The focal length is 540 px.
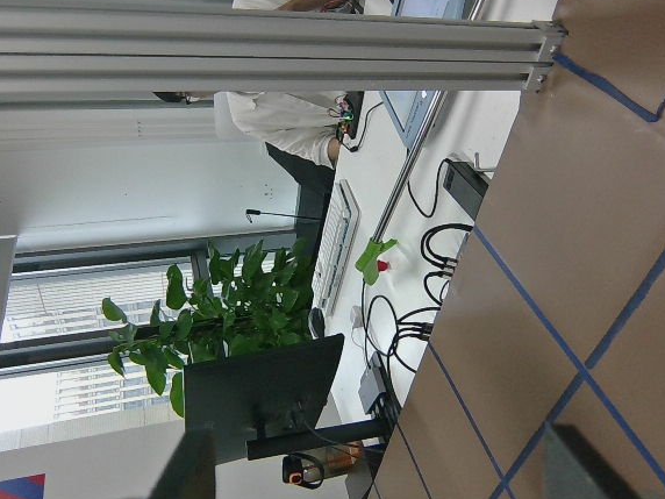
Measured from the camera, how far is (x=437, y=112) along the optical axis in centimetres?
84.3

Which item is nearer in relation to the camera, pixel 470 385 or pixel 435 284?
pixel 470 385

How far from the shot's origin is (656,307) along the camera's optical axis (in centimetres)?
46.7

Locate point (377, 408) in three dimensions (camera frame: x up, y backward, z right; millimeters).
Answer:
(-372, -1268, 105)

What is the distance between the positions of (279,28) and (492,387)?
0.524 m

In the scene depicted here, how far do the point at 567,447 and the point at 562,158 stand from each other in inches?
18.98

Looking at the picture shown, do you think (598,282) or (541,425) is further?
(541,425)

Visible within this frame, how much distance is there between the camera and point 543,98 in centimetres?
56.7

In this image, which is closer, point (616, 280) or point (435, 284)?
point (616, 280)

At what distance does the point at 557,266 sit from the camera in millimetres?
579

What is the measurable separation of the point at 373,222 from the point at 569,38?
0.742 m

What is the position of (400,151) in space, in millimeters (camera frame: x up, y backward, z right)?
(193, -1067, 135)

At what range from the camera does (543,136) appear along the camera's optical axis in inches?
22.67

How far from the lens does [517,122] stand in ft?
2.000

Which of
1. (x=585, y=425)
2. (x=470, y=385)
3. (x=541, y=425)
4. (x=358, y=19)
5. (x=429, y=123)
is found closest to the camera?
(x=358, y=19)

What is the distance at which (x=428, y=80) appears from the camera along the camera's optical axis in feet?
1.687

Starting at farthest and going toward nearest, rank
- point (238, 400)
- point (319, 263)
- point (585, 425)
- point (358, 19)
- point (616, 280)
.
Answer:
1. point (319, 263)
2. point (238, 400)
3. point (585, 425)
4. point (616, 280)
5. point (358, 19)

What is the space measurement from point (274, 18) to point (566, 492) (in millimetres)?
410

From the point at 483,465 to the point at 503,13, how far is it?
0.628 m

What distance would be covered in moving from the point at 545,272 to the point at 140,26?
1.534 feet

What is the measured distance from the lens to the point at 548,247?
1.934 feet

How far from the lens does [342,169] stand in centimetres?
140.3

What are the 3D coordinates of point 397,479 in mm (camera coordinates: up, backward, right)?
(-451, -1064, 126)
